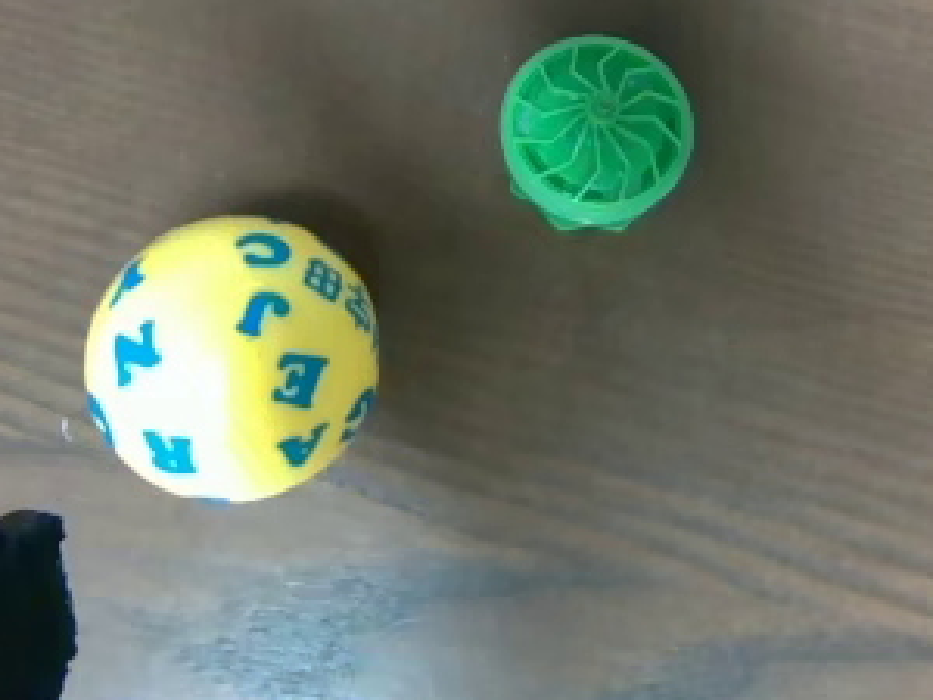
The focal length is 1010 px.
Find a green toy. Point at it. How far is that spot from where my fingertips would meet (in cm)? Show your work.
Where the fingertips would meet: pixel (527, 571), depth: about 9.5 cm
Green toy: pixel (595, 104), depth: about 26.7 cm
Ahead = object depth - fingertip depth = 26.7 - 9.5 = 17.2 cm
Right of the fingertips: about 1.6 cm
Down from the fingertips: about -6.3 cm
Total distance = sqrt(ahead^2 + right^2 + down^2) = sqrt(17.2^2 + 1.6^2 + (-6.3)^2) = 18.4 cm
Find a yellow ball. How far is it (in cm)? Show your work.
Pixel: (234, 318)
Edge pixels: (85, 359), (374, 359)
Apparent span = 374 - 85 = 289 px
Actual span: about 6.1 cm
Distance = focal length * actual span / apparent span = 1010 * 6.1 / 289 = 21.3 cm
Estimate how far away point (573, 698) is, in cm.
25.6
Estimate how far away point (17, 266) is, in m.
0.271
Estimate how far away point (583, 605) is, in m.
0.262
